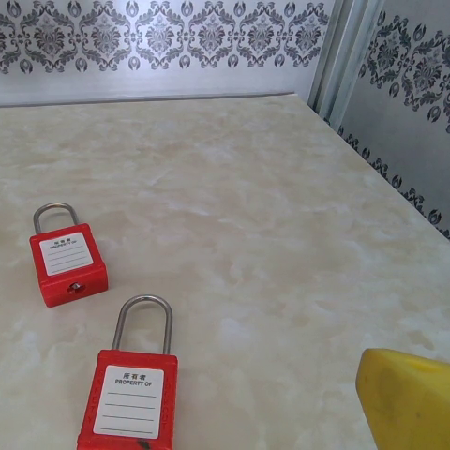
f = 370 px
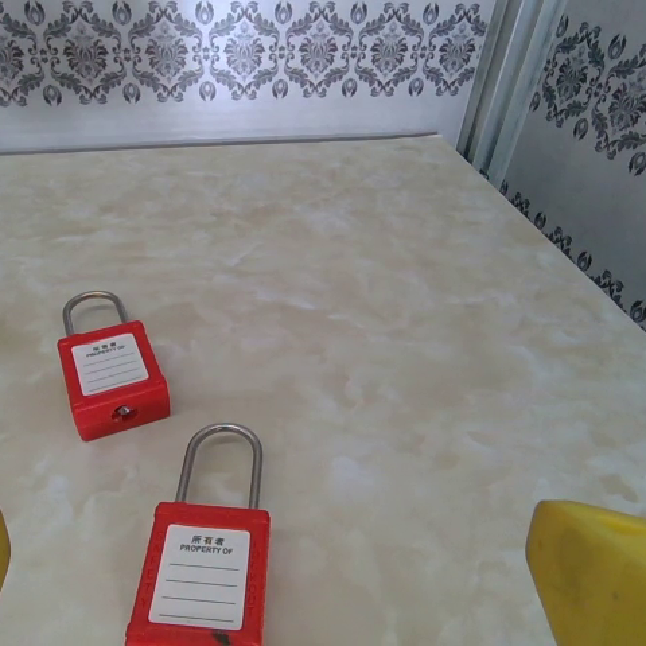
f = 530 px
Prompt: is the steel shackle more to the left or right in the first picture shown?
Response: Left.

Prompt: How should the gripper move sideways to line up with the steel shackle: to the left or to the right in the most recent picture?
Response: Left.

